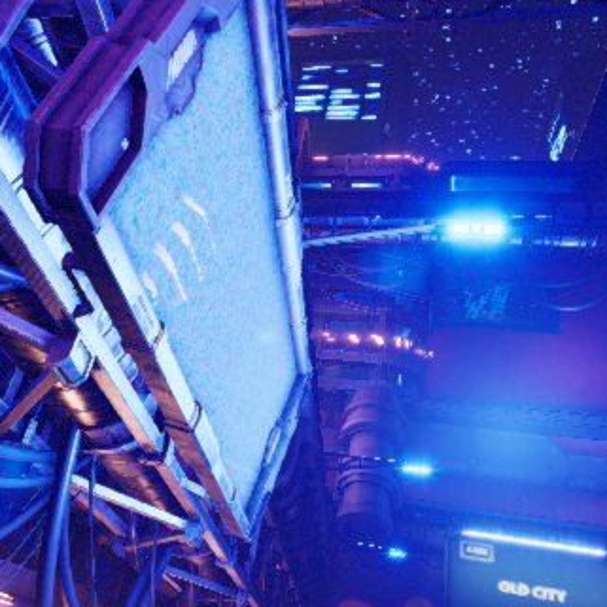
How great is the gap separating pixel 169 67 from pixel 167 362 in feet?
7.13

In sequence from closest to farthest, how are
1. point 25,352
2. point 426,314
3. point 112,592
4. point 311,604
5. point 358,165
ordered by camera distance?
1. point 25,352
2. point 112,592
3. point 311,604
4. point 426,314
5. point 358,165

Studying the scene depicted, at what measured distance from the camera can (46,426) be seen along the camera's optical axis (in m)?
7.81

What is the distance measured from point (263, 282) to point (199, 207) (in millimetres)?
2272

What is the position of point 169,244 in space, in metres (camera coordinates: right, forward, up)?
(-1.09, 4.78, 0.45)

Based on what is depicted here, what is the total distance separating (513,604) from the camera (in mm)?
28605

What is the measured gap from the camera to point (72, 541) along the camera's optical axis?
13.5 m

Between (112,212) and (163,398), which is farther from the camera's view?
(163,398)

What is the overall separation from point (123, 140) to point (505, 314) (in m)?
51.6

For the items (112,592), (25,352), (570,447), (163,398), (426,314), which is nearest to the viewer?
(163,398)

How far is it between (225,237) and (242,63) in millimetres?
1518

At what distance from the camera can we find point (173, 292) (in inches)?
197

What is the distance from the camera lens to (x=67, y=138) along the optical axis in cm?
328

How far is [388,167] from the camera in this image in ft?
205

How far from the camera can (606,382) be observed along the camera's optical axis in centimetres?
4788

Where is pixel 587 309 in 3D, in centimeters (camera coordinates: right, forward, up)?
(2180, 5193, -82)

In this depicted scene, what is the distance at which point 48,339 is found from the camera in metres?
4.74

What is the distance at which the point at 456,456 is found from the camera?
35.3 m

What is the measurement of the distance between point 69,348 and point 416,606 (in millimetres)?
29329

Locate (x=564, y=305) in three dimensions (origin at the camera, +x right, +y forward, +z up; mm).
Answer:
(20261, 52294, -512)

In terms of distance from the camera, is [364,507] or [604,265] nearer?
[364,507]

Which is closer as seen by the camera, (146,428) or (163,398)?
(163,398)

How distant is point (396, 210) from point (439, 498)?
84.7 feet
